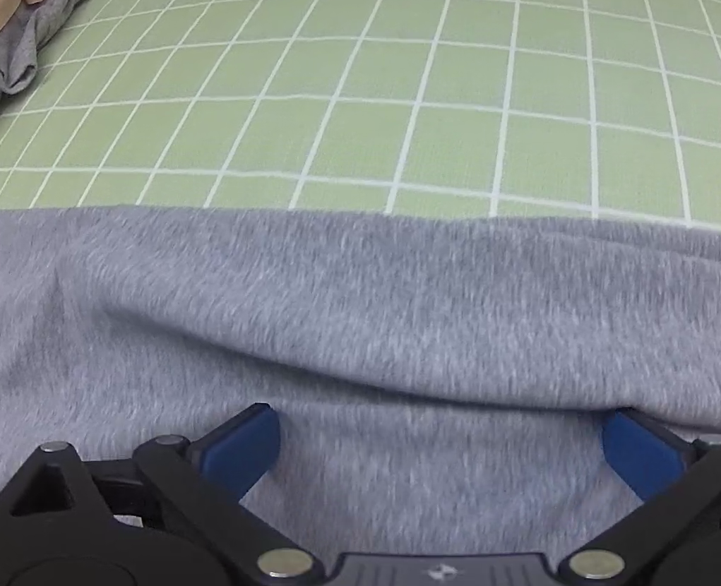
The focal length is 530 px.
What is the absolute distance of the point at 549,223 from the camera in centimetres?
16.5

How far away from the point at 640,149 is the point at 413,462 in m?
0.156

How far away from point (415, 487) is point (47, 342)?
0.148 meters

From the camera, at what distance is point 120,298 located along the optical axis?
16.8 centimetres

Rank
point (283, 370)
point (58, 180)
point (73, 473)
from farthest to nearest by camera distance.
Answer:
point (58, 180) > point (283, 370) > point (73, 473)

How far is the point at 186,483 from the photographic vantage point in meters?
0.083

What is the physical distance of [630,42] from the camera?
0.223 meters

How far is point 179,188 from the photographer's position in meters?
0.220

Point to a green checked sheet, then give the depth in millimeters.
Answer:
(442, 69), 228 millimeters

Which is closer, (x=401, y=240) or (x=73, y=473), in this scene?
(x=73, y=473)

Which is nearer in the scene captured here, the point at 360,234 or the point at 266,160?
the point at 360,234

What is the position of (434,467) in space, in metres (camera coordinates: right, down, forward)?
(0.020, 0.049, 0.140)

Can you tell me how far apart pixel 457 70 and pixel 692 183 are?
11.8 centimetres

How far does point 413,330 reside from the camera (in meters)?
0.148

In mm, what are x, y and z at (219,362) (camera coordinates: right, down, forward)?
(-45, 22, 163)

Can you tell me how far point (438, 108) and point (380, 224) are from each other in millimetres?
84

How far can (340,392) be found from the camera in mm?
152

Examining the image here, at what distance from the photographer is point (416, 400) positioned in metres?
0.147

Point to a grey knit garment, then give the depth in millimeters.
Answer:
(414, 309), 151 millimeters
